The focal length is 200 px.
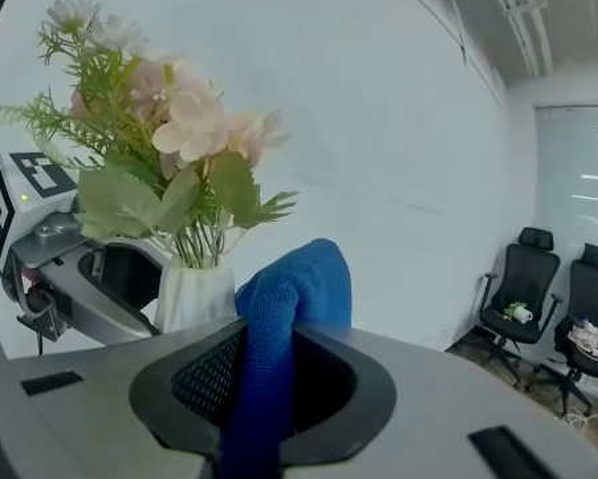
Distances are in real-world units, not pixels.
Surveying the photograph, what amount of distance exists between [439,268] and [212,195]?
113.0cm

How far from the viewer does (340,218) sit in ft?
1.848

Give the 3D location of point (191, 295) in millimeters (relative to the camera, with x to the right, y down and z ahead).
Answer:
(-64, 35, 110)

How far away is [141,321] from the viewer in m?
0.096

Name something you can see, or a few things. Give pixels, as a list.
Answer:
- blue cloth (291,287)

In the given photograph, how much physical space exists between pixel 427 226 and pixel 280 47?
829 mm

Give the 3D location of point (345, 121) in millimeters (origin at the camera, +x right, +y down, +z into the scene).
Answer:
(135, -321, 490)

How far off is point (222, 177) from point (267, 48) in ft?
1.604

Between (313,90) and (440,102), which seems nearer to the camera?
(313,90)

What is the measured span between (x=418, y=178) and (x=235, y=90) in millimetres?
684

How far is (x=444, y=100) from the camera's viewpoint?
2.215 ft

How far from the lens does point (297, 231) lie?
0.515 meters

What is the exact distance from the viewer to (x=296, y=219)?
0.504m

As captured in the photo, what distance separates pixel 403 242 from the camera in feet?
2.376

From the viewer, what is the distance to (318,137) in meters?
0.469

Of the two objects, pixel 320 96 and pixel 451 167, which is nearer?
pixel 320 96

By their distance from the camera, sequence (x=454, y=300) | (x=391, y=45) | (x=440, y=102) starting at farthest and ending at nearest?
(x=454, y=300) → (x=440, y=102) → (x=391, y=45)

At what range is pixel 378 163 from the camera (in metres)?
0.576
